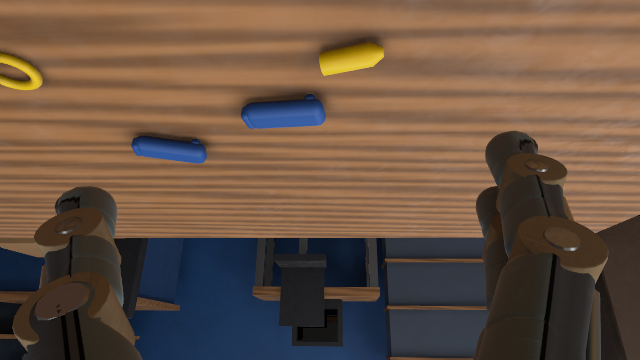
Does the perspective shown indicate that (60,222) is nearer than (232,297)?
Yes

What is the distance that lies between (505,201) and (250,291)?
445.6 cm

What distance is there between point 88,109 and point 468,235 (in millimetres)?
1037

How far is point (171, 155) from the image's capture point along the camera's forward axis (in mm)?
607

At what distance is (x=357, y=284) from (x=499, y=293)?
4.35 metres

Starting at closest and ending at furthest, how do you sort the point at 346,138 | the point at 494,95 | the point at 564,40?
1. the point at 564,40
2. the point at 494,95
3. the point at 346,138

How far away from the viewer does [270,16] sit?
1.240 feet

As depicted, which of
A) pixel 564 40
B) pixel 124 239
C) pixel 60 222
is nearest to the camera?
pixel 60 222

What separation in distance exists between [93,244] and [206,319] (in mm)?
4541

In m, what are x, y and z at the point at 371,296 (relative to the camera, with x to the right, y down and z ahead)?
(0.483, 1.094, 3.556)

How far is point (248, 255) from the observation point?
174.93 inches

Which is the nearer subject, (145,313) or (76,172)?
(76,172)

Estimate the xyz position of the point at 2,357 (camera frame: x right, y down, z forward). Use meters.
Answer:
(-2.663, 1.488, 3.177)

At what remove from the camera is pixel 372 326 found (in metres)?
4.07

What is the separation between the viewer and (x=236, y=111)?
0.54 m

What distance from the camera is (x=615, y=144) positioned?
61.4 cm

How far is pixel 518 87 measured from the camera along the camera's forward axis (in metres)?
0.48

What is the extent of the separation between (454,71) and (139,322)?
467.8 cm

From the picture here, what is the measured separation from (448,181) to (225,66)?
50.8 cm

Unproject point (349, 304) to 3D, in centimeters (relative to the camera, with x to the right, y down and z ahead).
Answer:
(32.5, 137.0, 416.9)

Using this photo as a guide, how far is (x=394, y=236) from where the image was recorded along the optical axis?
1183 millimetres

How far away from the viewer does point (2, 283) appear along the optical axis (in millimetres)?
2949
